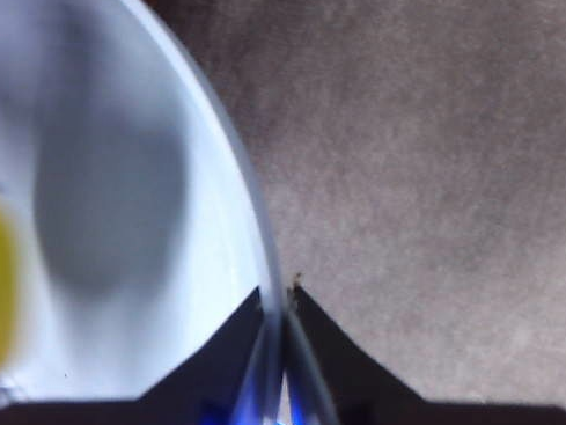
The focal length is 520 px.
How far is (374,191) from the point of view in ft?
0.83

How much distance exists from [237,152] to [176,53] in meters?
0.03

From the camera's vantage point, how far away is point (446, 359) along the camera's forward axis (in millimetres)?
239

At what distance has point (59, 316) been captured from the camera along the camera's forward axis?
0.19 meters

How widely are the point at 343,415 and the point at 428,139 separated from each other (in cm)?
18.7

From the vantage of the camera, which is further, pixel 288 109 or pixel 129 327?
pixel 288 109

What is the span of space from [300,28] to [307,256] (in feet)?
0.39

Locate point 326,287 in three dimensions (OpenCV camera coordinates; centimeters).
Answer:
(2.2, 3.8, 26.7)

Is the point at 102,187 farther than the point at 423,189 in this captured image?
No

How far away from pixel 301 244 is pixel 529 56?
0.446ft

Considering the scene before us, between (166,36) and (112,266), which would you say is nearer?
(166,36)

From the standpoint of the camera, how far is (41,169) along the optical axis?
0.19 metres

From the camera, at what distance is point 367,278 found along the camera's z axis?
256 mm

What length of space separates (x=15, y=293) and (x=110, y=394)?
0.156 ft

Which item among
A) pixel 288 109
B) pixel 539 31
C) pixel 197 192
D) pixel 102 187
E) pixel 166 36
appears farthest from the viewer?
pixel 288 109

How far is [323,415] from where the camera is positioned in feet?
0.28

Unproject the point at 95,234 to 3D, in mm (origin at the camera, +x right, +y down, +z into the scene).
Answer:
(-64, 8, 179)

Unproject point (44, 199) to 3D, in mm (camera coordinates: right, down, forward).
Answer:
(-86, -5, 188)

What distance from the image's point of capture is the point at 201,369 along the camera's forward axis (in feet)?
0.29

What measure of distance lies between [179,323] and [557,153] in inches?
6.44

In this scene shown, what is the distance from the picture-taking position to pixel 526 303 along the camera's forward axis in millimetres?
222

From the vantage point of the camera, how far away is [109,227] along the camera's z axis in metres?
0.18

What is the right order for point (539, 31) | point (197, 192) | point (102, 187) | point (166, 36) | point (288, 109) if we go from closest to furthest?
1. point (166, 36)
2. point (197, 192)
3. point (102, 187)
4. point (539, 31)
5. point (288, 109)
